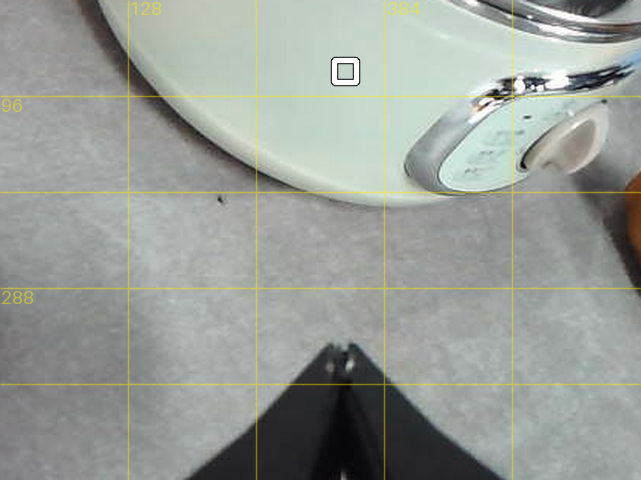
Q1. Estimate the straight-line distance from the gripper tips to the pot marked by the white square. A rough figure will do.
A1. 127 mm

